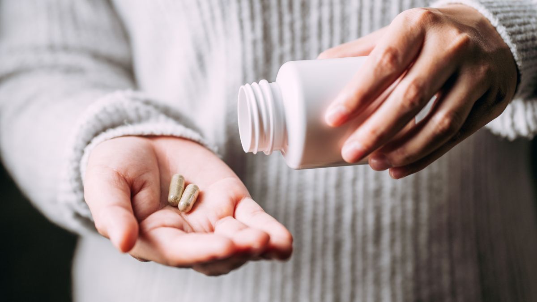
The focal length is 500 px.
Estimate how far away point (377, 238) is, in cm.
47.3
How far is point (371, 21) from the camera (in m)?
0.44
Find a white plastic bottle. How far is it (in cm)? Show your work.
Location: (298, 112)
Edges: (244, 151), (365, 57)
Size in pixels = √((365 - 244)² + (151 - 57)²) = 153 px
True size ≈ 10.0 cm
Distance from the camera = focal length · true size / size in pixels = 500 · 10.0 / 153 = 32.7 cm
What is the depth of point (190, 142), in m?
0.41
